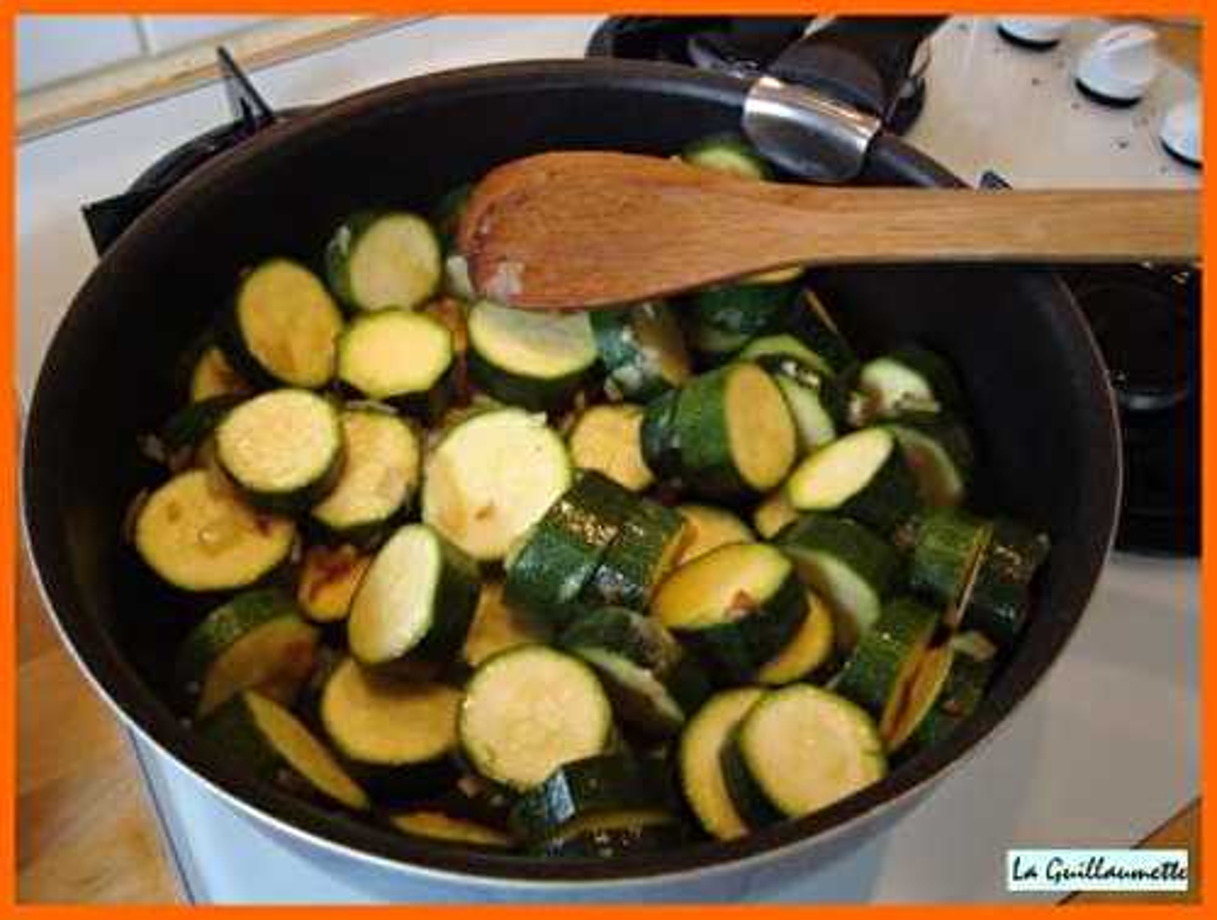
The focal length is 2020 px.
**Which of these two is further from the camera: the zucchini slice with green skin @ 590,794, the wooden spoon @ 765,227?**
The wooden spoon lies farther out.

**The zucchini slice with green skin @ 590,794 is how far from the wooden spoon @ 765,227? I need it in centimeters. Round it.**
That's roughly 16 centimeters.

